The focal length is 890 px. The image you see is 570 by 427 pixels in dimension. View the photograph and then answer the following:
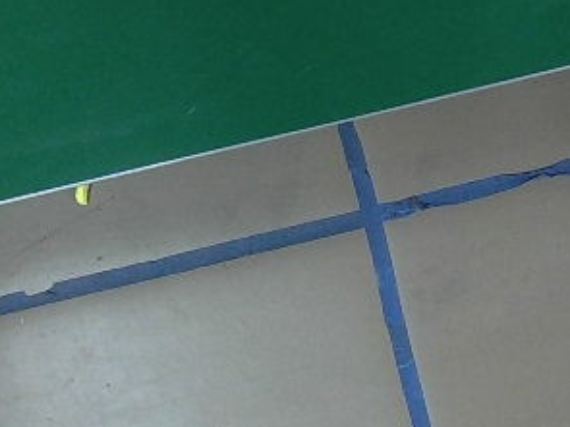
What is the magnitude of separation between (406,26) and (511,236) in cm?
13.9

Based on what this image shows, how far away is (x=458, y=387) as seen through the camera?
489 millimetres

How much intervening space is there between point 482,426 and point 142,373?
0.630 feet

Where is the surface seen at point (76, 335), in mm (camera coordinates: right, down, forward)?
(-113, 67, 509)

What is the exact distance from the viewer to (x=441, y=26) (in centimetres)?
40.7

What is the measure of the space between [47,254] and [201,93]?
0.484 feet

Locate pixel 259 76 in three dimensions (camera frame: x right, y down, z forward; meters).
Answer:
(-0.011, -0.062, 0.417)

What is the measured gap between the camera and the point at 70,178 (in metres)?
0.427

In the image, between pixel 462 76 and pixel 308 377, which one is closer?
pixel 462 76

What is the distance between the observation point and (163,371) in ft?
1.660

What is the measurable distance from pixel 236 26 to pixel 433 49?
90mm

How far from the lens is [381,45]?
410 mm

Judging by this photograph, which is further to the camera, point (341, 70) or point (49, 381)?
point (49, 381)

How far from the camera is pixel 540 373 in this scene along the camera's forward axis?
1.588 ft

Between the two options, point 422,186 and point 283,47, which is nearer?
point 283,47

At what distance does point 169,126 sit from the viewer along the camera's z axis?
1.384ft

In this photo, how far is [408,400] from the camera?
49.3 centimetres

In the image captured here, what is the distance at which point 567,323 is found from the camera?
1.576 ft

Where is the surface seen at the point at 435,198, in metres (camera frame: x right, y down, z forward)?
(0.082, -0.009, 0.483)

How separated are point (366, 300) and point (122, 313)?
0.438 ft

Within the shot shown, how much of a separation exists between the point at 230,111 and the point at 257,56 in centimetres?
2.7
